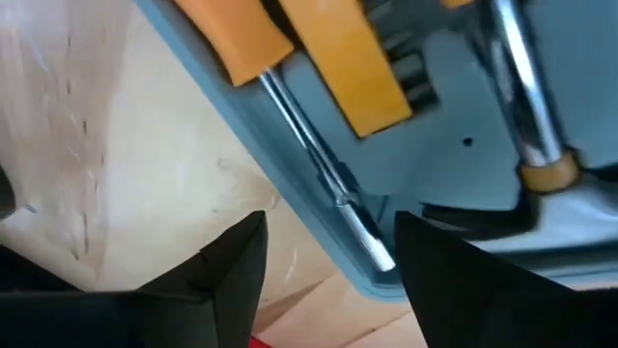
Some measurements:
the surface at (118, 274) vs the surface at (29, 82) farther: The surface at (118, 274)
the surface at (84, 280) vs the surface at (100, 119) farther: The surface at (84, 280)
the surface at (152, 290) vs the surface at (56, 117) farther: The surface at (56, 117)
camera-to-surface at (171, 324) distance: 4.4 centimetres
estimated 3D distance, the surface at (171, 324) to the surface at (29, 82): 17.9 centimetres
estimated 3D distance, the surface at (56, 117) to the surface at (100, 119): 3.1 centimetres
